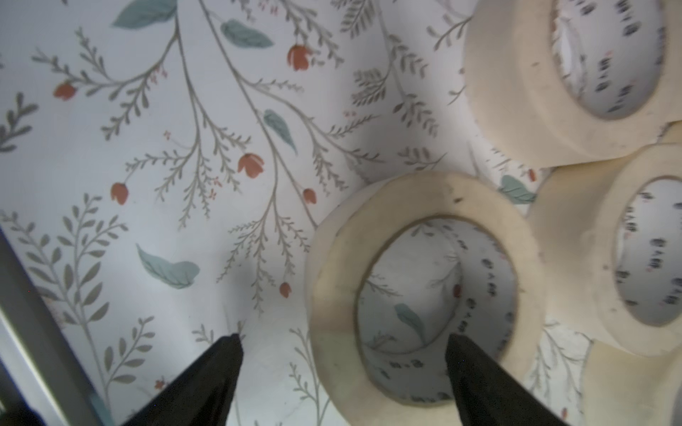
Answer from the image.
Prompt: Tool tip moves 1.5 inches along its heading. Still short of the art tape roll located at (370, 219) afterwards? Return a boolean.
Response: False

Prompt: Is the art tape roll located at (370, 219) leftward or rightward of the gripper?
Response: Right

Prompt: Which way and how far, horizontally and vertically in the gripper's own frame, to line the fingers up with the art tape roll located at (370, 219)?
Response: Right: 0.5 inches, up: 1.7 inches

